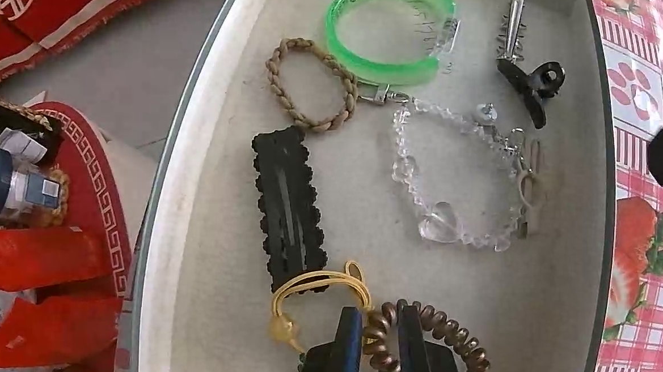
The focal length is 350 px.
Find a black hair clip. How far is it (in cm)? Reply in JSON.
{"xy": [294, 240], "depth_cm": 15.6}
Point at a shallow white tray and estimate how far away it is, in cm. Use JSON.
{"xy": [533, 301], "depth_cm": 16.0}
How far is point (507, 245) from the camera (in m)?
0.162
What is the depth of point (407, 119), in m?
0.169
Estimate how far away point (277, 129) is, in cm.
16.9
